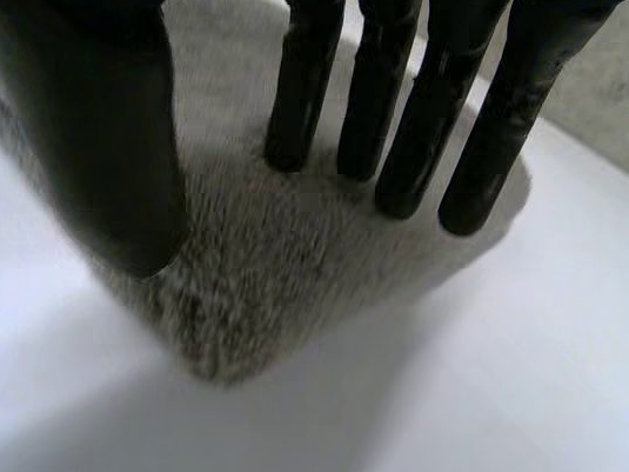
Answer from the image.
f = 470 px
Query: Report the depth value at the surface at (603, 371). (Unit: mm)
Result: 214 mm.
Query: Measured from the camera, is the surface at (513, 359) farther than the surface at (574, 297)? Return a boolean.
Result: False
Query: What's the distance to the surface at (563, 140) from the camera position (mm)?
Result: 575 mm.
